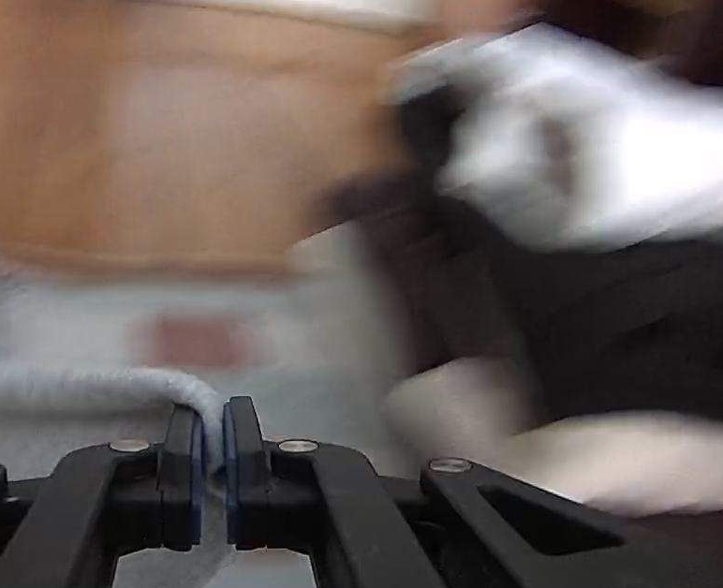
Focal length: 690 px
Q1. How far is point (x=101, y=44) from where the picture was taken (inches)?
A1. 40.0

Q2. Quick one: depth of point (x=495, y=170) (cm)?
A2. 27.8

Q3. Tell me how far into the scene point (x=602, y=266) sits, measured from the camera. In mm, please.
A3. 236

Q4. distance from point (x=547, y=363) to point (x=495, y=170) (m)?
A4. 0.084

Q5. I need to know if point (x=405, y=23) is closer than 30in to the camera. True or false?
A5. False.

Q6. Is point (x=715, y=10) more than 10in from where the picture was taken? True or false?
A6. True.

